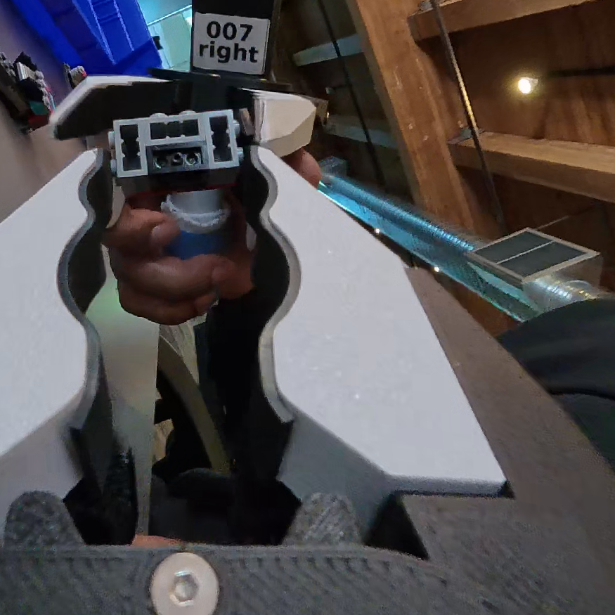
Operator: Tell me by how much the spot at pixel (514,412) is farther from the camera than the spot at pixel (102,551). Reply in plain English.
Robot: The spot at pixel (514,412) is 1.0 inches farther back.
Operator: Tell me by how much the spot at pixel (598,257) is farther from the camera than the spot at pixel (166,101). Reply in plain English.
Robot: The spot at pixel (598,257) is 139.8 inches farther back.
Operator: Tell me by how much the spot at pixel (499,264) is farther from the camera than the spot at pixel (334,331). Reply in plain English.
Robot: The spot at pixel (499,264) is 154.8 inches farther back.
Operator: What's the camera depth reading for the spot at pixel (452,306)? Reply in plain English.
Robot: Depth: 3.7 inches.
